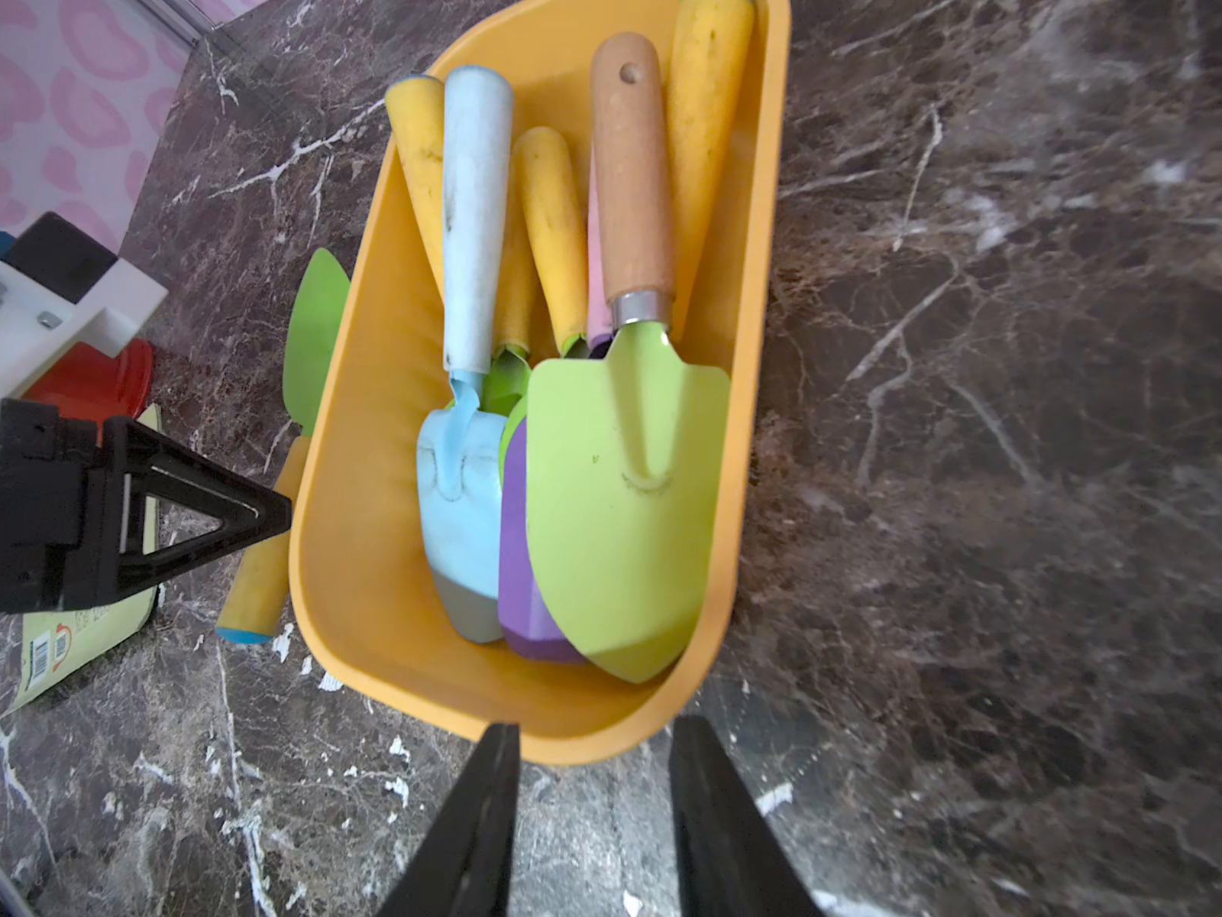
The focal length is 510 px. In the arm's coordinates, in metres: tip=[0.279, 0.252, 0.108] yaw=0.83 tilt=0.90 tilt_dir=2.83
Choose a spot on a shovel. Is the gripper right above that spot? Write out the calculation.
Shovel: pixel (628, 418)
Where the gripper would land: (645, 732)
Error right in the image ~ -0.006 m
Error up in the image ~ 0.078 m
Image right, in the arm's axes = (cos(yaw), sin(yaw)) = (cos(0.83), sin(0.83)) = (0.675, 0.738)
Image up, in the arm's axes = (-sin(yaw), cos(yaw)) = (-0.738, 0.675)
Move = error right * image right + error up * image up = -0.006 * (0.675, 0.738) + 0.078 * (-0.738, 0.675) = (-0.062, 0.048) m
New position = tip + move = (0.279, 0.252) + (-0.062, 0.048) = (0.217, 0.300) m
Length of the move = sqrt((-0.062)**2 + 0.048**2) = 0.078 m
Lined up (within 0.02 m)? 0.078 >= 0.02, so no
